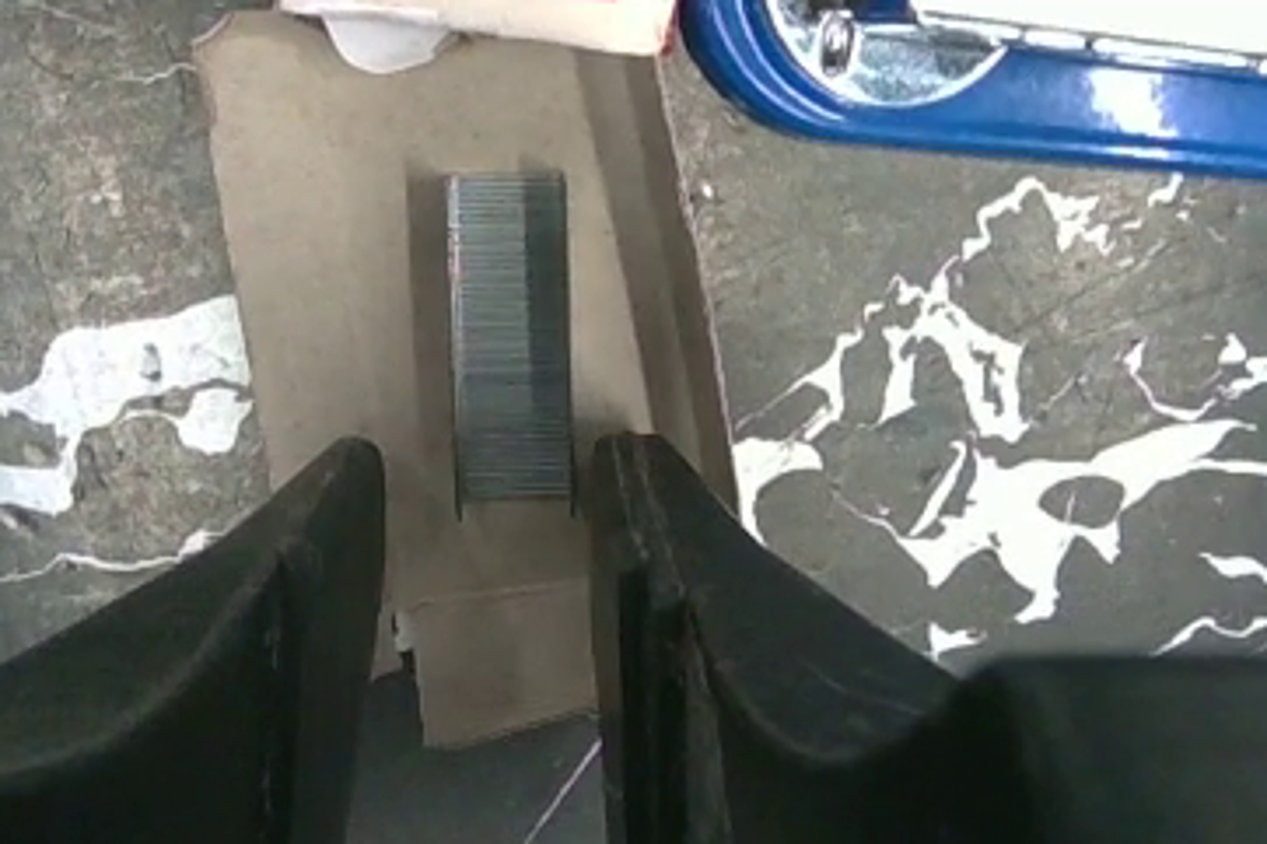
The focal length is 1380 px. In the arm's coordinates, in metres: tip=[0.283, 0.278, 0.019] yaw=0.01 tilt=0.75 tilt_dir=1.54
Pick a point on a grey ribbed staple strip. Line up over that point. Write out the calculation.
Grey ribbed staple strip: at (509, 369)
Where the gripper would land: (487, 453)
Gap right in the picture ≈ 0.002 m
Gap up in the picture ≈ 0.009 m
Picture right, in the arm's axes = (cos(yaw), sin(yaw)) = (cos(0.01), sin(0.01)) = (1.000, 0.010)
Picture up, in the arm's axes = (-sin(yaw), cos(yaw)) = (-0.010, 1.000)
Move = gap right × picture right + gap up × picture up = 0.002 × (1.000, 0.010) + 0.009 × (-0.010, 1.000) = (0.002, 0.009) m
Target = tip + move = (0.283, 0.278) + (0.002, 0.009) = (0.285, 0.287) m
Length of the move = √(0.002² + 0.009²) = 0.009 m
Lined up already (within 0.02 m)? 0.009 < 0.02, so yes
